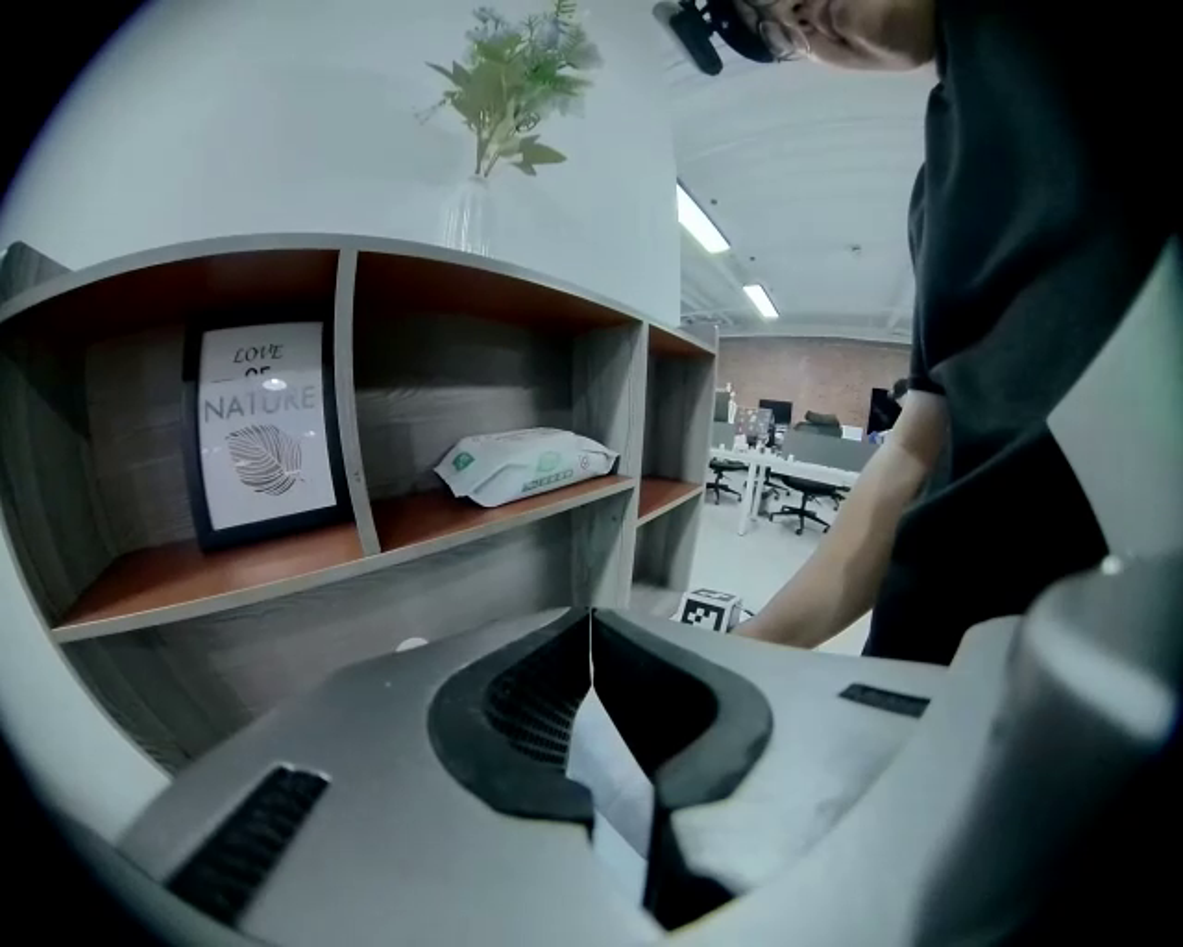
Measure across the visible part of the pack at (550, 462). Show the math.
Real span ≈ 21.8 cm
Edges: (441, 477), (617, 454)
Apparent span = √((617 - 441)² + (477 - 454)²) = 177 px
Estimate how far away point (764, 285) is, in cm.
308.5
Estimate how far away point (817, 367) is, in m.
3.659
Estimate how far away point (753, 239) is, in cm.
215.7
